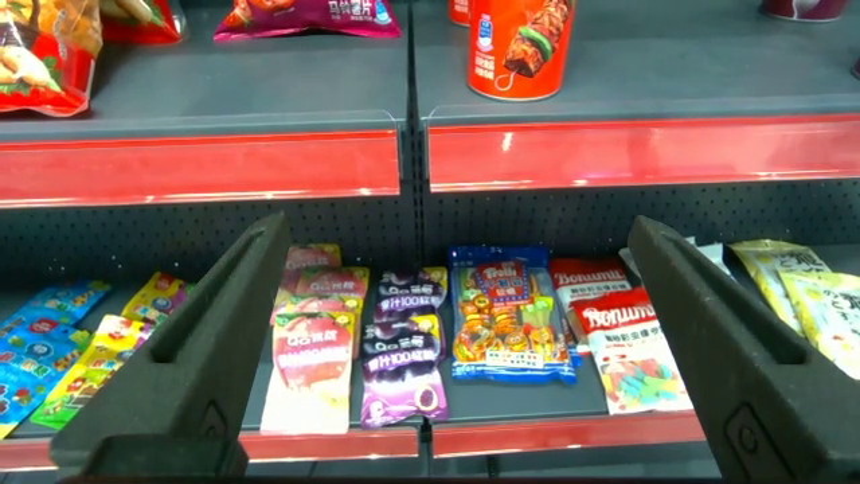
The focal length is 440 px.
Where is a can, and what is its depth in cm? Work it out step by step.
Position in the image: (520, 28)
Edges: (468, 45), (568, 52)
Size in the image = sqrt((568 - 468)^2 + (52 - 45)^2) = 100 px
True size: about 6.5 cm
Distance from the camera = focal length * true size / size in the image = 440 * 6.5 / 100 = 28.6 cm
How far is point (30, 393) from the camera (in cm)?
66.4
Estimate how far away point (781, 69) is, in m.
0.33
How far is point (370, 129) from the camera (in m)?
0.27
